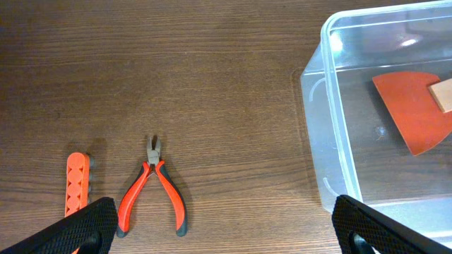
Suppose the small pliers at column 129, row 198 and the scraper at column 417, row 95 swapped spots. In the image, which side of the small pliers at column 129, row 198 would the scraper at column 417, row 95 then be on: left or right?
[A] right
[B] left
B
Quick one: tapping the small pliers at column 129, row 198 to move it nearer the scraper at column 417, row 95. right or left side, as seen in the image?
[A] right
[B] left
B
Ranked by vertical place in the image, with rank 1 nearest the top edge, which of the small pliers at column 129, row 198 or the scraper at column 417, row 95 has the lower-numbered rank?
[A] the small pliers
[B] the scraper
B
